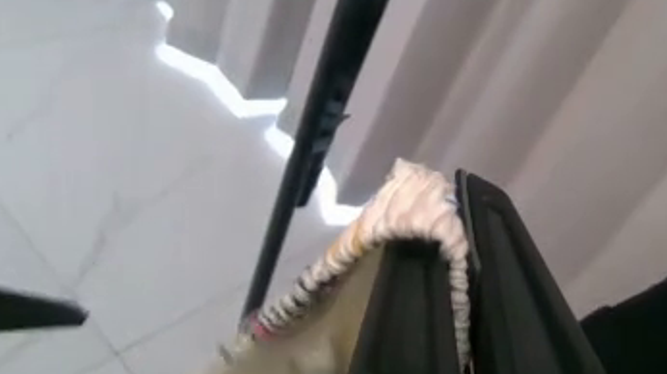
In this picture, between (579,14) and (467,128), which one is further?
(467,128)

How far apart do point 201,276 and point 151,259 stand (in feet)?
0.308

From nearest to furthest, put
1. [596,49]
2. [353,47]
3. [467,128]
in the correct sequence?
1. [353,47]
2. [596,49]
3. [467,128]

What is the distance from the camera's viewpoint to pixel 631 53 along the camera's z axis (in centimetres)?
81.2

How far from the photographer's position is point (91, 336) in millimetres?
1042

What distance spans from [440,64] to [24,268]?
2.556ft

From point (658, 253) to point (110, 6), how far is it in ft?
4.470

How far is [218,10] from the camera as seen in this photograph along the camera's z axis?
1418 millimetres

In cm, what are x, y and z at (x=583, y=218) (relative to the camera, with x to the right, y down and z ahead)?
(38.8, 4.8, 93.3)

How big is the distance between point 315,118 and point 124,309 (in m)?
0.603

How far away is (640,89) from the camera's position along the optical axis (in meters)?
0.811

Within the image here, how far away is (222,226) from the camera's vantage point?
124.2cm

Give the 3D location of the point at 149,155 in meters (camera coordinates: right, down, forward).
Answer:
(-0.369, -0.065, 1.316)

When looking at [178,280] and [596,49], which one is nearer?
[596,49]

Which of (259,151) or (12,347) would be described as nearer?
(12,347)

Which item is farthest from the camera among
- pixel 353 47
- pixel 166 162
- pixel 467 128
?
pixel 166 162

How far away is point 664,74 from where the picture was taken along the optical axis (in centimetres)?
78.3

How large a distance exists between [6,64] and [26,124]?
0.594ft

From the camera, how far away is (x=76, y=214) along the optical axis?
1.178 m

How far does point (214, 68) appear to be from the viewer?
58.94 inches

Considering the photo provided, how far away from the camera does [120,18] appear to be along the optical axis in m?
1.579

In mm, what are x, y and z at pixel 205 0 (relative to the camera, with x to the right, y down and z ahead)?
(-277, -410, 1426)

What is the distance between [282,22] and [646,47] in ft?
2.442
